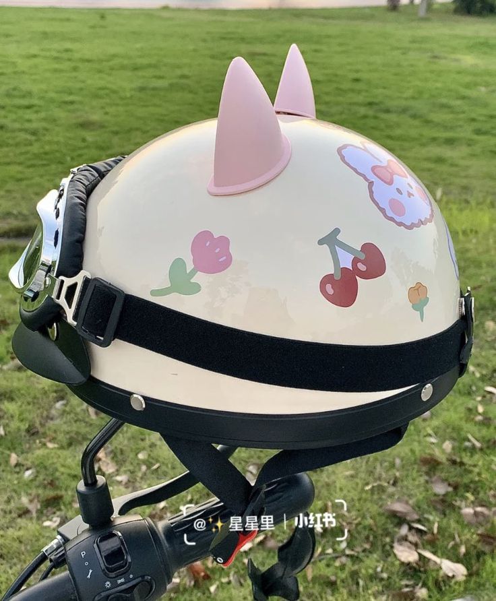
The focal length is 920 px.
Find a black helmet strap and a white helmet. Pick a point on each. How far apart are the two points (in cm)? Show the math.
Black helmet strap: at (253, 500), depth ≈ 58.5 cm
White helmet: at (250, 281), depth ≈ 54.4 cm
Difference across the image ≈ 13.8 cm
Depth difference = 58.5 - 54.4 = 4.1 cm
Total distance = √(difference across the image² + depth difference²) = √(13.8² + 4.1²) = 14.4 cm
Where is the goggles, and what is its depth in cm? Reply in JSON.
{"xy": [42, 259], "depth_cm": 59.1}
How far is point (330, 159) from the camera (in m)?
0.575
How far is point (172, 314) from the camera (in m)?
0.549
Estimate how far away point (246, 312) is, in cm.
54.6
